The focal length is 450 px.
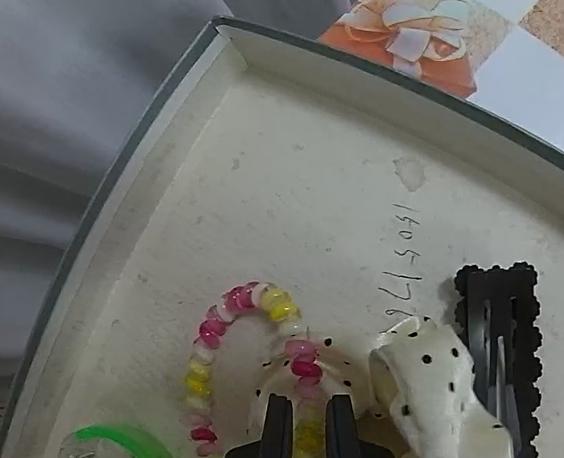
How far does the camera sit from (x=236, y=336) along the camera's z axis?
0.165 m

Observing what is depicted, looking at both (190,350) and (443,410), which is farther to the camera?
(190,350)

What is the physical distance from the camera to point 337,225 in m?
0.162

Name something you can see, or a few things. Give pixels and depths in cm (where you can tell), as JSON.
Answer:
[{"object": "pink-and-yellow coil bracelet", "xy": [244, 305]}, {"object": "cream polka-dot scrunchie", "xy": [433, 406], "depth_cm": 9.1}, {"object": "black scalloped snap clip", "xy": [499, 327], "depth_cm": 12.7}, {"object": "white tray", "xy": [316, 179], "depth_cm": 16.9}]

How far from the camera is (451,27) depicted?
6.62 inches

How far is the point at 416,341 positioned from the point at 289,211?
0.080 m

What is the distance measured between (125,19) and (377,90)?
1.162ft

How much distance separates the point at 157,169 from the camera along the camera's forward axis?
0.597 feet

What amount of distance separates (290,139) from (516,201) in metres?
0.089

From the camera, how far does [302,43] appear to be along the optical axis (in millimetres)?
151

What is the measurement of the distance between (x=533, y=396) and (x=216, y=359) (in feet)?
0.385

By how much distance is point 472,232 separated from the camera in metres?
0.146

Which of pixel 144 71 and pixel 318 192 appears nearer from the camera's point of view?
pixel 318 192

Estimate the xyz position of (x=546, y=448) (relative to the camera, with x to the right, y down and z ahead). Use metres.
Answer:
(0.092, 0.073, 0.121)

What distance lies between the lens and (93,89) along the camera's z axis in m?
0.425

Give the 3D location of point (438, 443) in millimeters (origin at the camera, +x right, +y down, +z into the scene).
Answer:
(35, 47, 86)

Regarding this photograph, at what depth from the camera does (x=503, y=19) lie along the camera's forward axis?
0.530 feet

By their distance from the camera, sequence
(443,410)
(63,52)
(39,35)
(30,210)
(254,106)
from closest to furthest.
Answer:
(443,410)
(254,106)
(39,35)
(63,52)
(30,210)
